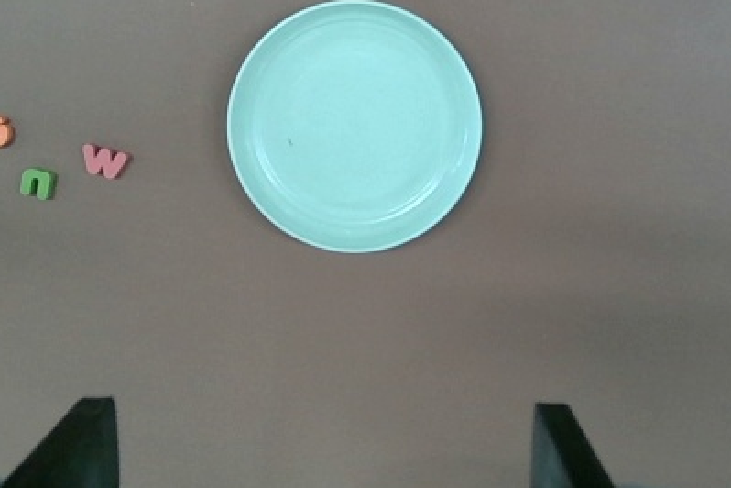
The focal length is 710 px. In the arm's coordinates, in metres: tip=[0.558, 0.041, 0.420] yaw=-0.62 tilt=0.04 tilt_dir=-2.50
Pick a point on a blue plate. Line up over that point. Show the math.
Blue plate: at (356, 122)
Going straight down, the gripper lands at: (366, 152)
Offset right in the image ≈ -0.008 m
Offset up in the image ≈ 0.025 m
Image right, in the arm's axes = (cos(yaw), sin(yaw)) = (cos(-0.62), sin(-0.62)) = (0.814, -0.581)
Image up, in the arm's axes = (-sin(yaw), cos(yaw)) = (0.581, 0.814)
Move = offset right × image right + offset up × image up = -0.008 × (0.814, -0.581) + 0.025 × (0.581, 0.814) = (0.008, 0.025) m
New position = tip + move = (0.558, 0.041) + (0.008, 0.025) = (0.566, 0.066) m
Distance to move = √(0.008² + 0.025²) = 0.026 m
Lined up before the move (within 0.02 m)? 0.026 ≥ 0.02, so no
